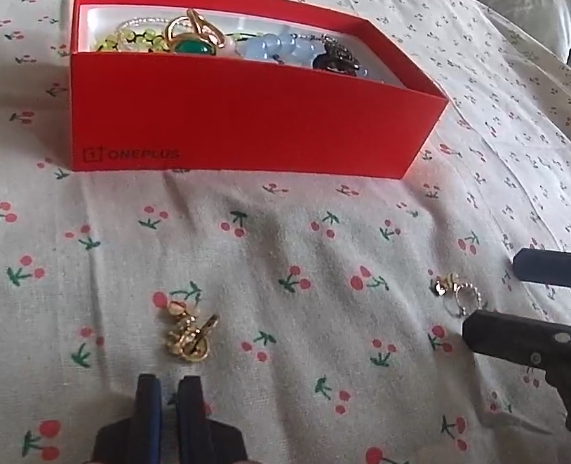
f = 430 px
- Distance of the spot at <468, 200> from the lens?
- 245 mm
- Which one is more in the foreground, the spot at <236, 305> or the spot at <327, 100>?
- the spot at <236, 305>
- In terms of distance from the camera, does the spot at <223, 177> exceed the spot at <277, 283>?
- yes
